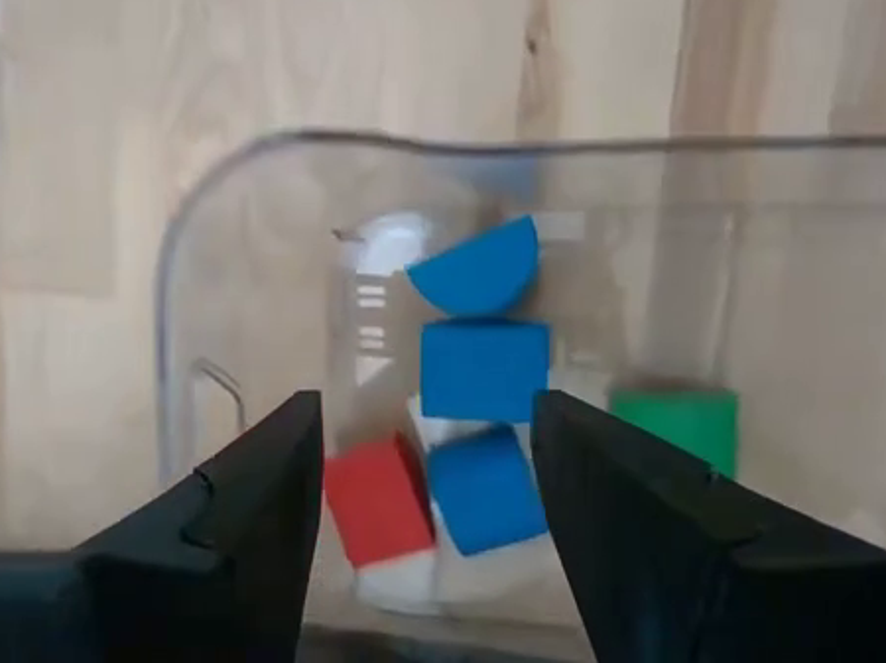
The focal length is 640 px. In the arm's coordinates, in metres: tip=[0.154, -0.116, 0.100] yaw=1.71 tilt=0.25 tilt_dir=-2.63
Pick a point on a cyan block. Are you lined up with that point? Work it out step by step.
Cyan block: at (485, 357)
Where the gripper would land: (422, 347)
Error right in the image ≈ 0.019 m
Error up in the image ≈ -0.003 m
Image right, in the arm's axes = (cos(yaw), sin(yaw)) = (cos(1.71), sin(1.71)) = (-0.139, 0.990)
Image up, in the arm's axes = (-sin(yaw), cos(yaw)) = (-0.990, -0.139)
Move = error right * image right + error up * image up = 0.019 * (-0.139, 0.990) + (-0.003) * (-0.990, -0.139) = (0.000, 0.019) m
New position = tip + move = (0.154, -0.116) + (0.000, 0.019) = (0.154, -0.097) m
Length of the move = sqrt(0.000^2 + 0.019^2) = 0.019 m
Lined up (within 0.02 m)? 0.019 < 0.02, so yes
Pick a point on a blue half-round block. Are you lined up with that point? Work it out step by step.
Blue half-round block: at (471, 280)
Where the gripper would land: (422, 347)
Error right in the image ≈ 0.014 m
Error up in the image ≈ 0.020 m
Image right, in the arm's axes = (cos(yaw), sin(yaw)) = (cos(1.71), sin(1.71)) = (-0.139, 0.990)
Image up, in the arm's axes = (-sin(yaw), cos(yaw)) = (-0.990, -0.139)
Move = error right * image right + error up * image up = 0.014 * (-0.139, 0.990) + 0.020 * (-0.990, -0.139) = (-0.022, 0.011) m
New position = tip + move = (0.154, -0.116) + (-0.022, 0.011) = (0.132, -0.105) m
Length of the move = sqrt((-0.022)^2 + 0.011^2) = 0.025 m
Lined up (within 0.02 m)? 0.025 >= 0.02, so no
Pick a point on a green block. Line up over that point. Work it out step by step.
Green block: at (692, 418)
Where the gripper would land: (422, 347)
Error right in the image ≈ 0.082 m
Error up in the image ≈ -0.022 m
Image right, in the arm's axes = (cos(yaw), sin(yaw)) = (cos(1.71), sin(1.71)) = (-0.139, 0.990)
Image up, in the arm's axes = (-sin(yaw), cos(yaw)) = (-0.990, -0.139)
Move = error right * image right + error up * image up = 0.082 * (-0.139, 0.990) + (-0.022) * (-0.990, -0.139) = (0.010, 0.084) m
New position = tip + move = (0.154, -0.116) + (0.010, 0.084) = (0.164, -0.032) m
Length of the move = sqrt(0.010^2 + 0.084^2) = 0.085 m
Lined up already (within 0.02 m)? 0.085 >= 0.02, so no
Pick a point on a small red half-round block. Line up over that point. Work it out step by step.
Small red half-round block: at (377, 482)
Where the gripper would land: (422, 347)
Error right in the image ≈ -0.014 m
Error up in the image ≈ -0.043 m
Image right, in the arm's axes = (cos(yaw), sin(yaw)) = (cos(1.71), sin(1.71)) = (-0.139, 0.990)
Image up, in the arm's axes = (-sin(yaw), cos(yaw)) = (-0.990, -0.139)
Move = error right * image right + error up * image up = -0.014 * (-0.139, 0.990) + (-0.043) * (-0.990, -0.139) = (0.045, -0.008) m
New position = tip + move = (0.154, -0.116) + (0.045, -0.008) = (0.199, -0.124) m
Length of the move = sqrt(0.045^2 + (-0.008)^2) = 0.046 m
Lined up already (within 0.02 m)? 0.046 >= 0.02, so no
